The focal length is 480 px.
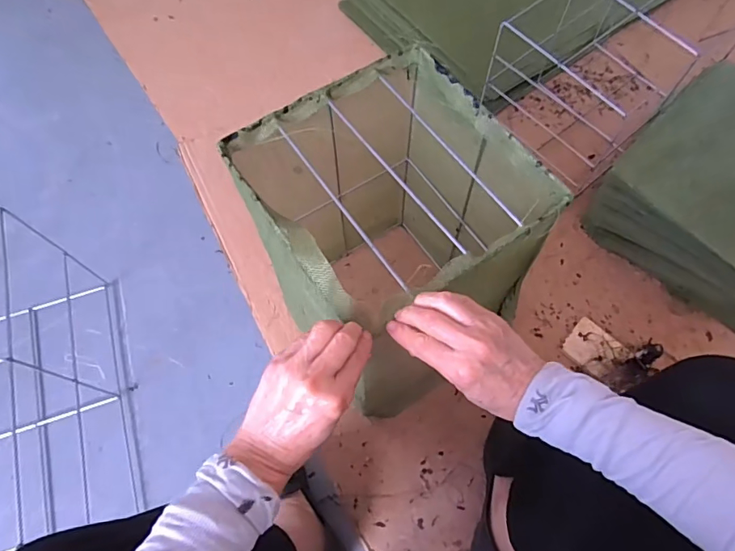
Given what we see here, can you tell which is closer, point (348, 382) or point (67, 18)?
point (348, 382)

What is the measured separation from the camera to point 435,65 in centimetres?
56.2

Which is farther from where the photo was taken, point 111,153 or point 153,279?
point 111,153

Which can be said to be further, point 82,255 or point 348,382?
point 82,255

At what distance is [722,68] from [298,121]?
77.9 cm

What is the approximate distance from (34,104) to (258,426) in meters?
1.07

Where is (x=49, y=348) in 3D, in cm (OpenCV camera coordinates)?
(-55.1, 12.8, 87.0)

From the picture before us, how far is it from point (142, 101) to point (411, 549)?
103.3 cm

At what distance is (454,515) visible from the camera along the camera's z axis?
73.5 centimetres

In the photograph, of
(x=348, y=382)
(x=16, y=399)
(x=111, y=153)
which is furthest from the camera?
(x=111, y=153)

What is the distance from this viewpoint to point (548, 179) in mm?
495

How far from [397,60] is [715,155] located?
1.871ft

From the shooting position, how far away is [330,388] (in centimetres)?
34.9

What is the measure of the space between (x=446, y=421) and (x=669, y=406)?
419 mm

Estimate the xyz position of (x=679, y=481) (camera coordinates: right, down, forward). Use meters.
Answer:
(0.212, 0.140, 0.311)

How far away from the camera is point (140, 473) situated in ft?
2.55

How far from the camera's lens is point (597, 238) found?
91.5cm

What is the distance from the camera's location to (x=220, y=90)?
1066 mm

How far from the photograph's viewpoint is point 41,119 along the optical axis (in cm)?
105.9

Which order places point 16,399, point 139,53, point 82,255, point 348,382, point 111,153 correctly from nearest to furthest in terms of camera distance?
point 348,382, point 16,399, point 82,255, point 111,153, point 139,53

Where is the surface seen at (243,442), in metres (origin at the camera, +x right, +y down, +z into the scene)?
(-0.093, 0.128, 0.371)

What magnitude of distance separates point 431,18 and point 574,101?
1.240 feet

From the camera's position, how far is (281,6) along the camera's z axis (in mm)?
1170
